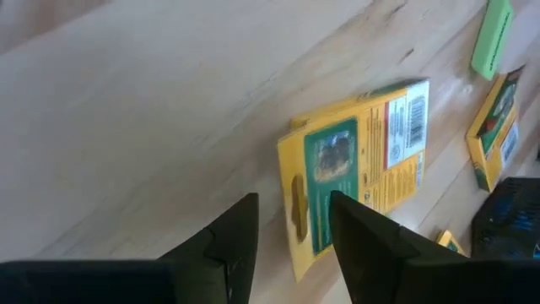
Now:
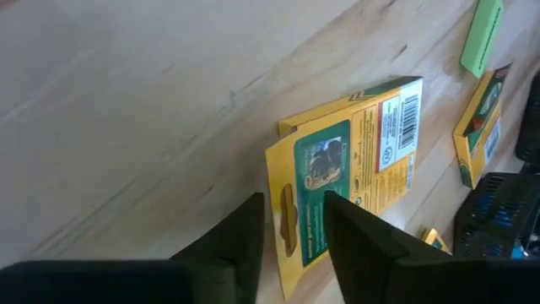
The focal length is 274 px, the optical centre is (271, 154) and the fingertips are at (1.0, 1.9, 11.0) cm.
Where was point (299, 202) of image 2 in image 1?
[309, 192]
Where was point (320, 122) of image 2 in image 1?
[328, 118]
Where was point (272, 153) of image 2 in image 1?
[283, 146]
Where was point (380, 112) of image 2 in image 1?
[386, 111]
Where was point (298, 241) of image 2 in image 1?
[308, 228]
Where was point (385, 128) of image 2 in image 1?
[392, 127]
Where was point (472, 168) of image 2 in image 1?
[488, 171]
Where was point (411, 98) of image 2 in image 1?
[417, 98]
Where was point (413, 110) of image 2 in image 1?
[420, 110]
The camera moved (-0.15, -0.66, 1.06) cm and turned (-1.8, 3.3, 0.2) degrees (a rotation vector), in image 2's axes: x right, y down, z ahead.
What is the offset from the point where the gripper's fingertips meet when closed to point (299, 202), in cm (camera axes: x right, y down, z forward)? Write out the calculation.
Same point in image 1: (309, 192)
Lens distortion: small
Without the rotation = (309, 192) rotated by (1.8, -3.3, -0.2) degrees = (293, 183)
Parallax in y = 183 - 202 = -19 px
Pixels from centre = 183 - 154 = 29 px
Depth = (focal length · move down - pixels from centre · move ahead) / parallax = (274 · (-0.66) - 29 · 1.06) / (-19) = (-180.84 - 30.74) / (-19) = -211.58 / (-19) = 11.1 cm
Right of the camera = (x - centre x) · depth / focal length = (299 - 271) · 11.1 / 274 = 1.1 cm
Down from the camera = (y - centre y) · depth / focal length = (202 - 154) · 11.1 / 274 = 1.9 cm
Offset = (right, down, depth) - fingertips = (1.1, 1.9, 11.1) - (1.0, 1.9, 11.0) = (0.1, 0.0, 0.1) cm
Would closing now pinch that exact spot? yes
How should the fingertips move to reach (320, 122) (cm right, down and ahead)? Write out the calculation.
Same point in image 1: (328, 118)
Lens distortion: small
Without the rotation = (328, 118) rotated by (1.8, -3.3, -0.2) degrees = (312, 109)
Parallax in y = 109 - 122 = -13 px
Pixels from centre = 109 - 154 = -45 px
Depth = (focal length · move down - pixels from centre · move ahead) / parallax = (274 · (-0.66) - (-45) · 1.06) / (-13) = (-180.84 - (-47.7)) / (-13) = -133.14 / (-13) = 10.2 cm
Right of the camera = (x - centre x) · depth / focal length = (320 - 271) · 10.2 / 274 = 1.8 cm
Down from the camera = (y - centre y) · depth / focal length = (122 - 154) · 10.2 / 274 = -1.2 cm
Offset = (right, down, depth) - fingertips = (1.8, -1.2, 10.2) - (1.0, 1.9, 11.0) = (0.8, -3.1, -0.8) cm
Would closing now pinch that exact spot? no
